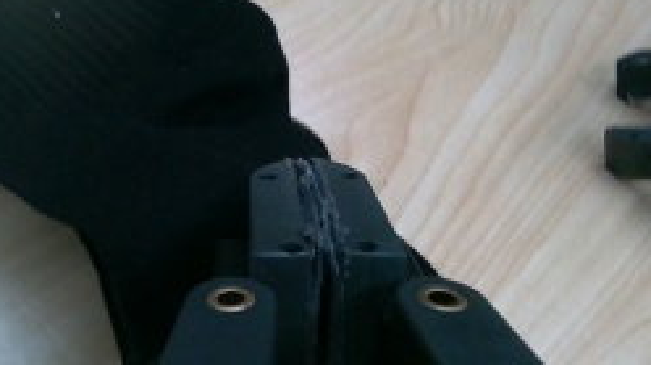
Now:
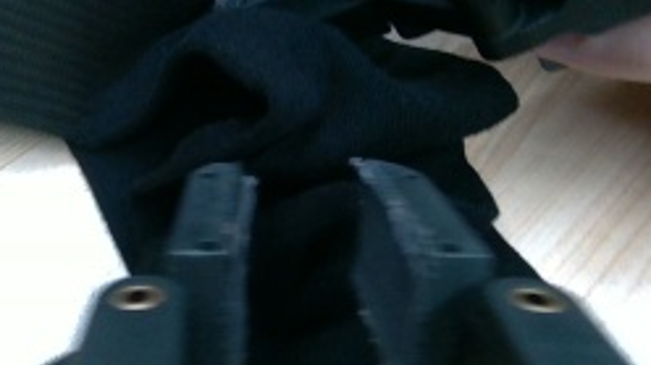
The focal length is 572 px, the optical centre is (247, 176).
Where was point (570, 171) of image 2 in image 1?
hidden
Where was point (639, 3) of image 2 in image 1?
moved
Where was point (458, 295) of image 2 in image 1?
on the gripper
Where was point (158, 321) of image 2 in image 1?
on the gripper
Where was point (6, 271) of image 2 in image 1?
out of view
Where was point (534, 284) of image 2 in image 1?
on the gripper
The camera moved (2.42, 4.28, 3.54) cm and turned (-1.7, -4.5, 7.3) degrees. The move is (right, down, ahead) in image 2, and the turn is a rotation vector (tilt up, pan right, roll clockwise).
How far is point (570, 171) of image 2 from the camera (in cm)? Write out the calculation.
Same point in image 1: hidden, so can't triangulate
Depth ≈ 15.4 cm
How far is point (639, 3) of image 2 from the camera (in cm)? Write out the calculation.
Same point in image 1: it moved, so can't triangulate
Depth ≈ 9.4 cm
